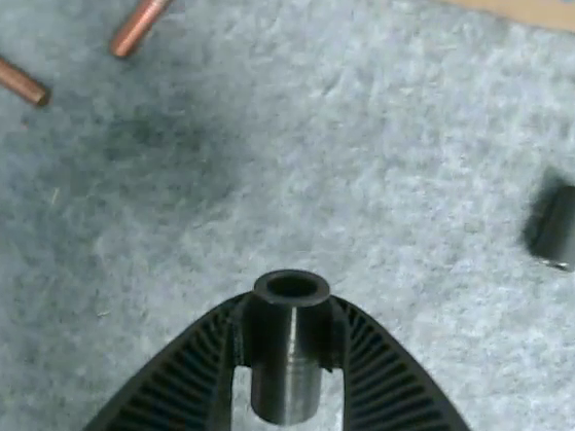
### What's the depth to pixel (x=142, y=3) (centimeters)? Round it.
Somewhere near 21cm.

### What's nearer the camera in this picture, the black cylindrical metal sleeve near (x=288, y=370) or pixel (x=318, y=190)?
I'd say the black cylindrical metal sleeve near (x=288, y=370).

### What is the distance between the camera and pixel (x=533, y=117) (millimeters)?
Somewhere near 204mm.

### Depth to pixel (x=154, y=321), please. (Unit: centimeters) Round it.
About 20cm.

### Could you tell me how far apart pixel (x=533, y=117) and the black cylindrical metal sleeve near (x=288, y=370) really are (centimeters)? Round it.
Roughly 16cm in a straight line.

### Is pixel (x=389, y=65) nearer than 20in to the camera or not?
Yes

